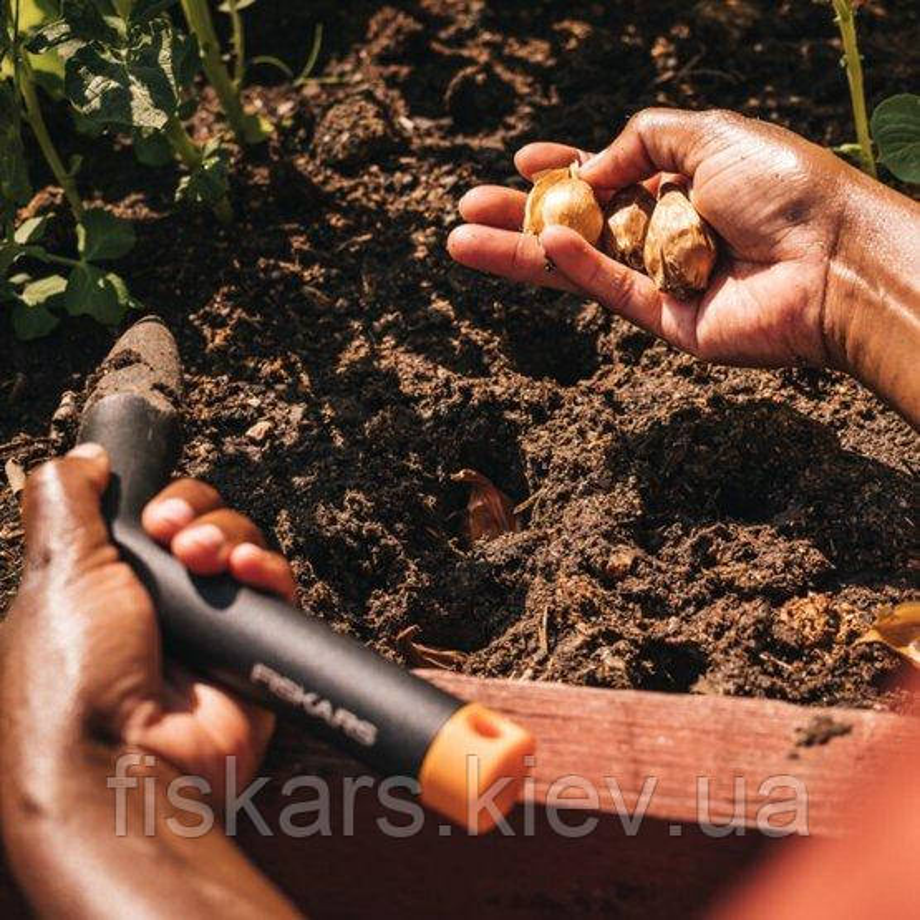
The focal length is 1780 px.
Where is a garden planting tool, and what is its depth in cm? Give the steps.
Location: (284, 630)
Edge pixels: (85, 406), (483, 829)
Size in the image = sqrt((483 - 85)^2 + (829 - 406)^2) = 581 px
Physical size: about 17.0 cm
Distance from the camera = focal length * physical size / size in the image = 1780 * 17.0 / 581 = 52.1 cm
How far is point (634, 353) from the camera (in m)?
0.75
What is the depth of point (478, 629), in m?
0.67
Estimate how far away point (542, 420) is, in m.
0.73
